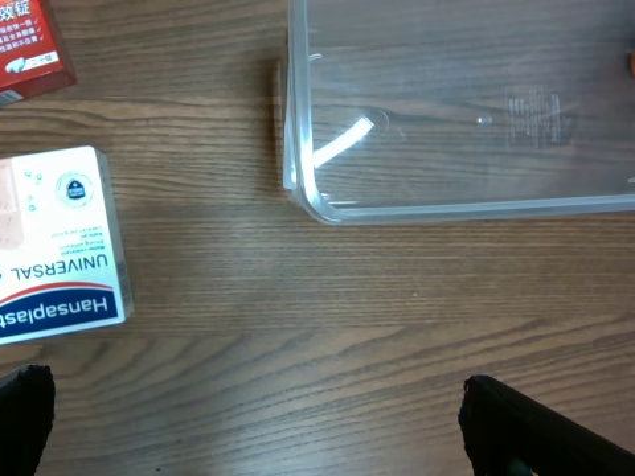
1. State the distance between the gripper fingertips and the container at (470, 113). I need it in inches. No need to be exact.
~12 inches
2. Are my finger tips less than 20 inches off from the white Hansaplast box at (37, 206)?
yes
